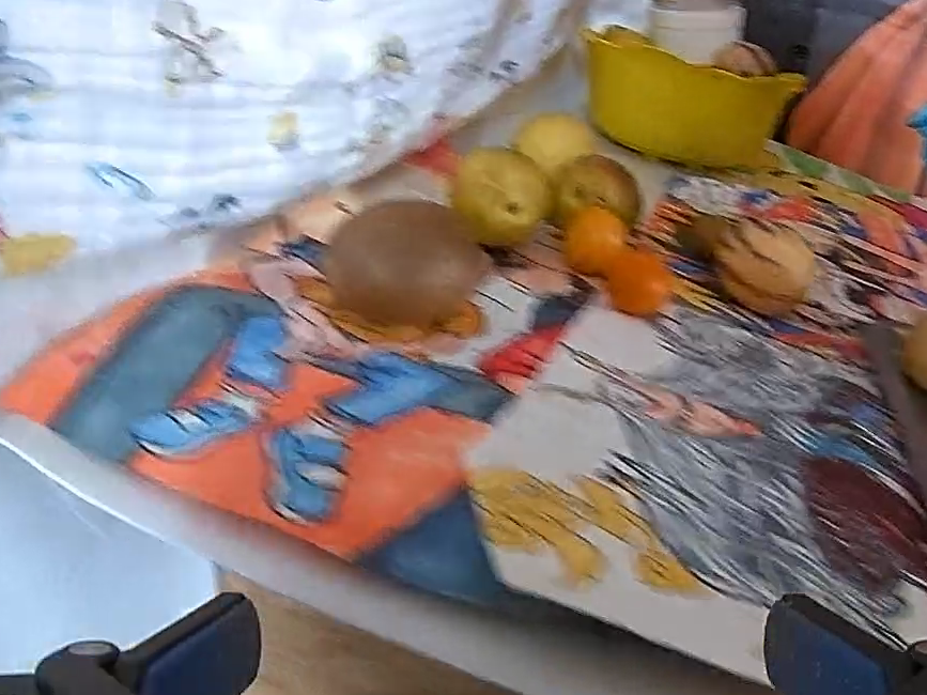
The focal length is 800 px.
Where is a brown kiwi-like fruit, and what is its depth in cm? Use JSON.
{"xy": [407, 268], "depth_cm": 30.3}
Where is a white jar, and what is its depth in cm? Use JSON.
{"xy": [692, 17], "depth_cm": 59.9}
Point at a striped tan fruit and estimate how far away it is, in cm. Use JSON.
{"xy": [761, 264], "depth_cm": 38.5}
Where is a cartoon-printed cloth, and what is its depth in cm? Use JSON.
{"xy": [334, 437], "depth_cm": 23.7}
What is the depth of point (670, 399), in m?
0.307
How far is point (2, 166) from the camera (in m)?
0.179
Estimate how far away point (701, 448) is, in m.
0.274
